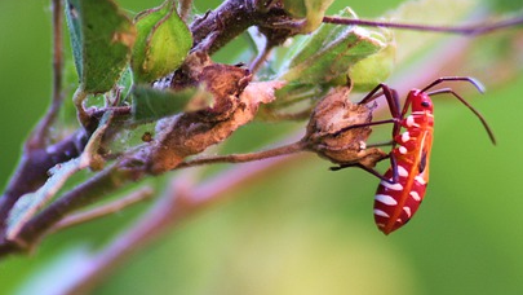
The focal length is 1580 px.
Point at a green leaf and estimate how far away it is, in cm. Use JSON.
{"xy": [332, 61], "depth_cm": 12.5}
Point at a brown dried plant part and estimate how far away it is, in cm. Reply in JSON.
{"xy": [209, 118], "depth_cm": 11.7}
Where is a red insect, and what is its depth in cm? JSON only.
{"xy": [410, 150], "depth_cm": 13.8}
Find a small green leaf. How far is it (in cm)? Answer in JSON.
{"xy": [97, 35], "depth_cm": 11.6}
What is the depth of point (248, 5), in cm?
11.9
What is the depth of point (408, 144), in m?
0.138
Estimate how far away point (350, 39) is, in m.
0.123
